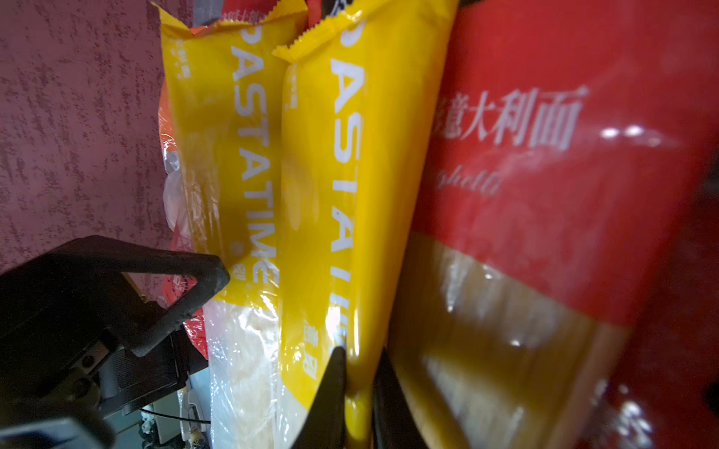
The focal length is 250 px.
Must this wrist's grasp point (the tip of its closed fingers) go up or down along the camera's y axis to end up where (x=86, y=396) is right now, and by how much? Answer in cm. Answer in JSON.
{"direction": "down", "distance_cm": 2.9}

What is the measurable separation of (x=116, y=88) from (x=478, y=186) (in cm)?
56.4

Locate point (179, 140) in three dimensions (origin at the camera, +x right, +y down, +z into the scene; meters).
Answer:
(-0.100, -0.041, 0.144)

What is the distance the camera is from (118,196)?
1.531ft

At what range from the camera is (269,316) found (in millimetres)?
141

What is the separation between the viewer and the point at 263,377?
146 mm

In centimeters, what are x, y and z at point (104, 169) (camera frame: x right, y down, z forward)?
(-43.4, -7.8, 43.7)

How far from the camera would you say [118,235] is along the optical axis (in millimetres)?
494

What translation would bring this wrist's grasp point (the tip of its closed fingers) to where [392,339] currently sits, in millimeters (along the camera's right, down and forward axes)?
(15, -9, -1)

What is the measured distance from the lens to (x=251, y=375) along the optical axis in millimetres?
151

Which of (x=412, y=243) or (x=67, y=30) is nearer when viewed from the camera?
(x=412, y=243)

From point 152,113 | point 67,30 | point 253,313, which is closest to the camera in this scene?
point 253,313

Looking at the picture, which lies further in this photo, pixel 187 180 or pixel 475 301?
pixel 187 180

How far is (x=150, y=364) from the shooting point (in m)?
0.27

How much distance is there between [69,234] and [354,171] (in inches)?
24.56

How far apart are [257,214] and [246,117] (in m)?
0.05

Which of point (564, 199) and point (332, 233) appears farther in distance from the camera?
point (332, 233)

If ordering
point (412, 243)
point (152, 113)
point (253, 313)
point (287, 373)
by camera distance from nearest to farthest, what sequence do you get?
1. point (412, 243)
2. point (287, 373)
3. point (253, 313)
4. point (152, 113)

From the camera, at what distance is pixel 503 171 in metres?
0.06

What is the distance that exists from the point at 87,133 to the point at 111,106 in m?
0.06

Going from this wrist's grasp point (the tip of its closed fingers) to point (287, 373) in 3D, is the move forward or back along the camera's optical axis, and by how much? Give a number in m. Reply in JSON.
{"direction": "forward", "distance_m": 0.027}

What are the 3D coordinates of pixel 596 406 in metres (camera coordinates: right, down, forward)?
(0.058, 0.042, 0.061)

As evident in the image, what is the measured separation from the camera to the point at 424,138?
7.0 centimetres

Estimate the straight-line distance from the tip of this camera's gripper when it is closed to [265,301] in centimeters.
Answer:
6.7

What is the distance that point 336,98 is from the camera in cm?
8.3

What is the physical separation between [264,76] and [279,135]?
0.090 feet

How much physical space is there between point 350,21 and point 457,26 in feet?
0.10
